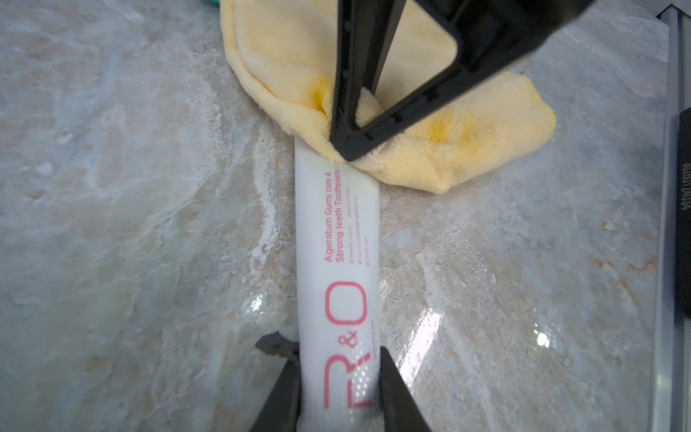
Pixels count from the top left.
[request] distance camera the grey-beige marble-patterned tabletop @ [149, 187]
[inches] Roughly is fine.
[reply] 4 in
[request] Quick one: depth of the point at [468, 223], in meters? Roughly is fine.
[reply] 0.14 m
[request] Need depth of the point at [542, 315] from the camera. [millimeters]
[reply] 127 mm
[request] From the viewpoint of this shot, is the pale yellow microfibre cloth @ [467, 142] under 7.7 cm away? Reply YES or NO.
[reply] NO
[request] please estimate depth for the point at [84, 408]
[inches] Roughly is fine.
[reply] 3 in
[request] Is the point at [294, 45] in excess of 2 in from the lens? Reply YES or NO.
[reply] YES
